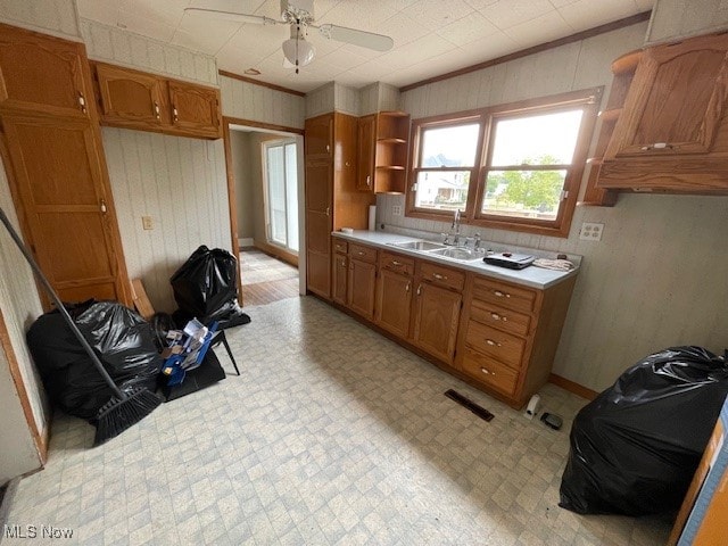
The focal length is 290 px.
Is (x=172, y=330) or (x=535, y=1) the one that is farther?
(x=172, y=330)

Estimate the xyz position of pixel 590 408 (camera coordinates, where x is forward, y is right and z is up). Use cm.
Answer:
(140, 109, -65)

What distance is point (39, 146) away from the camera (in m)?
1.70

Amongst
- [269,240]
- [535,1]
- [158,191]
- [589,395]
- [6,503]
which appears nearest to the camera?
[6,503]

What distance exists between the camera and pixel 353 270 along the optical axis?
10.1 ft

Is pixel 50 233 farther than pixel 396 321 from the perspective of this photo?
No

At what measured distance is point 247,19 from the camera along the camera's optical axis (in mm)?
1530

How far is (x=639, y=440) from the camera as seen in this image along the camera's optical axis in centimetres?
118

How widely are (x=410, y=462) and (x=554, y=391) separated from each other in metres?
1.33

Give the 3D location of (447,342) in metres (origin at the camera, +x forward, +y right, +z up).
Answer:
(2.25, 0.65, -0.54)

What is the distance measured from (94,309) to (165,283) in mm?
1198

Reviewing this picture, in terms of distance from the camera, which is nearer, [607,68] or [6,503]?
[6,503]

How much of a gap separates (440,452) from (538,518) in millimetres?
484

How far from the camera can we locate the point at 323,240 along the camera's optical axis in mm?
3432

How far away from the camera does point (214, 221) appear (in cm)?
299

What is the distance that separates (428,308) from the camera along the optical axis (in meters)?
2.36

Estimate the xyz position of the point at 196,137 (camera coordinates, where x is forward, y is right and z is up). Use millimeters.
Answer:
(2570, -1480, 1199)

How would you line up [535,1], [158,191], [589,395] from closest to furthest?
[535,1] < [589,395] < [158,191]

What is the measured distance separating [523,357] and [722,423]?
911mm

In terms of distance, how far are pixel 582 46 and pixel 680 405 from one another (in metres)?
2.13

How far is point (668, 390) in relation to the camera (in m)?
1.20

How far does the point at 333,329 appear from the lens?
2994 mm

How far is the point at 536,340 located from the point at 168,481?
2.13m
